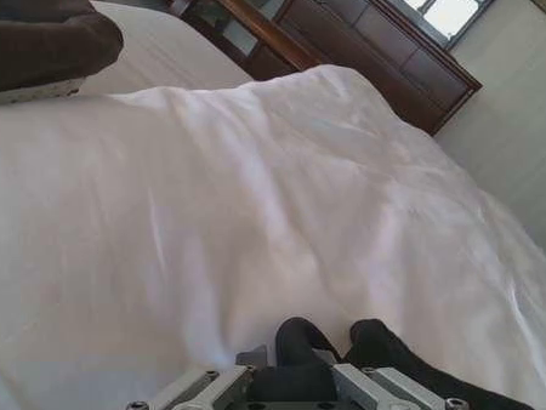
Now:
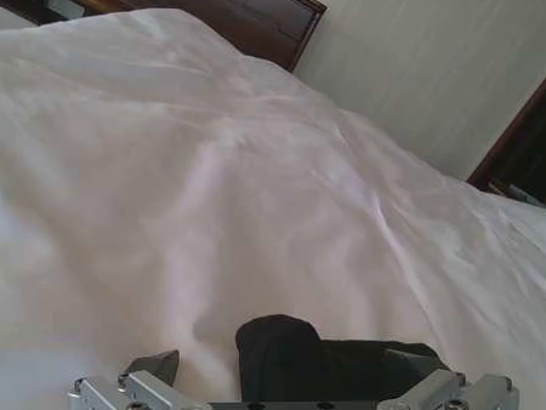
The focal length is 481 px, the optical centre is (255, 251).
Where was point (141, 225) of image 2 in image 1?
[356, 261]
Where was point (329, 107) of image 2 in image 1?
[471, 186]
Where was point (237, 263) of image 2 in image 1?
[413, 308]
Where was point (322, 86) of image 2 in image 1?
[455, 157]
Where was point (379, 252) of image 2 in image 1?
[512, 332]
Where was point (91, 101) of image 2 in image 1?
[316, 154]
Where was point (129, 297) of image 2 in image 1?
[357, 310]
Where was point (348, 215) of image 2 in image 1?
[490, 293]
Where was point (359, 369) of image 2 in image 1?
out of view
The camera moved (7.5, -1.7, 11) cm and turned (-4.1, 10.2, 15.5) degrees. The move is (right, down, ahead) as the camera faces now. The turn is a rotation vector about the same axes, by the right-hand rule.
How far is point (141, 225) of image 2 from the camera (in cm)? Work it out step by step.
Match in image 1: (356, 261)
Lens distortion: small
Without the rotation = (356, 261) rotated by (4.1, -10.2, -15.5) degrees = (264, 212)
Disparity in x = 264 - 141 = 123 px
Pixels from centre = 264 - 255 = 9 px
Depth = (focal length * move right - pixels from centre * move ahead) / disparity = (481 * 7.5 - 9 * 11) / 123 = (3607.5 - 99) / 123 = 3508.5 / 123 = 28.5 cm
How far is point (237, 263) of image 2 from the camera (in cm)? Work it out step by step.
Match in image 1: (413, 308)
Lens distortion: small
Without the rotation = (413, 308) rotated by (4.1, -10.2, -15.5) degrees = (327, 241)
Disparity in x = 327 - 237 = 90 px
Pixels from centre = 327 - 255 = 72 px
Depth = (focal length * move right - pixels from centre * move ahead) / disparity = (481 * 7.5 - 72 * 11) / 90 = (3607.5 - 792) / 90 = 2815.5 / 90 = 31.3 cm
